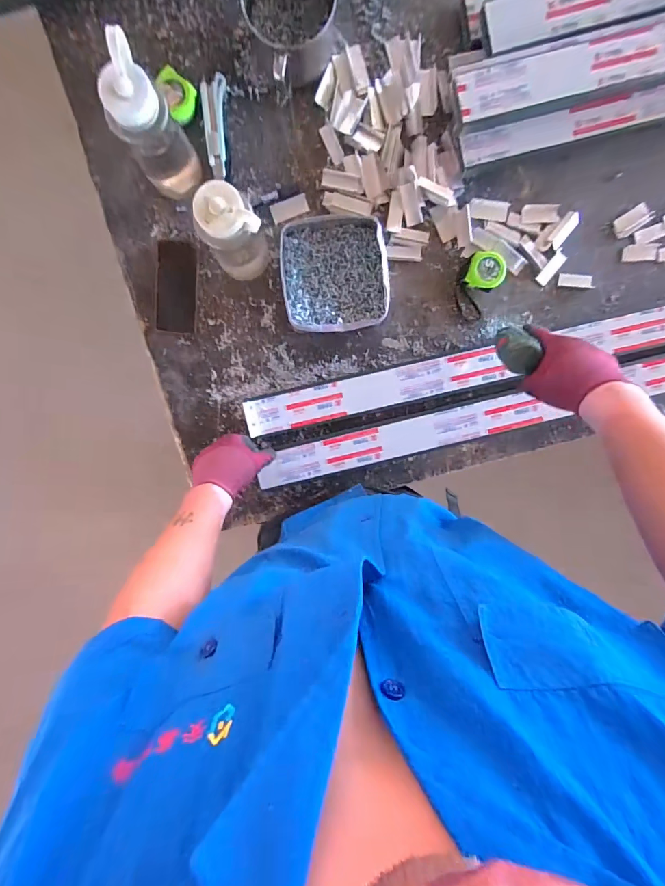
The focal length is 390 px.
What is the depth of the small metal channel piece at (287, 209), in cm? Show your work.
Edge pixels: (271, 216), (307, 202)
Real span across the view ≈ 7.2 cm
Span in the image = √((307 − 271)² + (216 − 202)²) = 39 px
Distance = focal length × real span / span in the image = 390 × 7.2 / 39 = 72.0 cm
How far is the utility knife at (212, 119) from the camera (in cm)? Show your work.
Edge pixels: (216, 73), (216, 178)
Real span across the view ≈ 18.8 cm
Span in the image = 178 − 73 = 105 px
Distance = focal length × real span / span in the image = 390 × 18.8 / 105 = 69.8 cm
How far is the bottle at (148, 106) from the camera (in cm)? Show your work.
Edge pixels: (104, 30), (201, 182)
Real span across the view ≈ 27.5 cm
Span in the image = √((201 − 104)² + (182 − 30)²) = 180 px
Distance = focal length × real span / span in the image = 390 × 27.5 / 180 = 59.6 cm
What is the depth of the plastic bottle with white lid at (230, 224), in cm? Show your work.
Edge pixels: (199, 187), (263, 273)
Real span across the view ≈ 17.0 cm
Span in the image = √((263 − 199)² + (273 − 187)²) = 107 px
Distance = focal length × real span / span in the image = 390 × 17.0 / 107 = 62.0 cm
